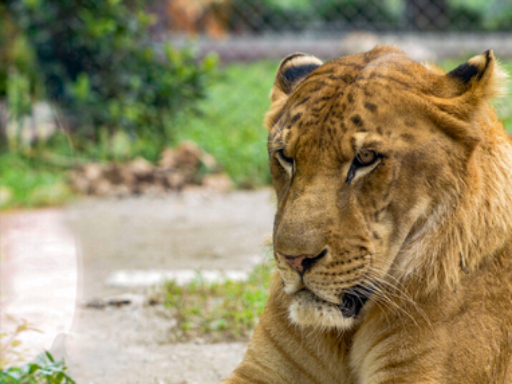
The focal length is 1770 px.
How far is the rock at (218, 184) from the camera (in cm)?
1620.3
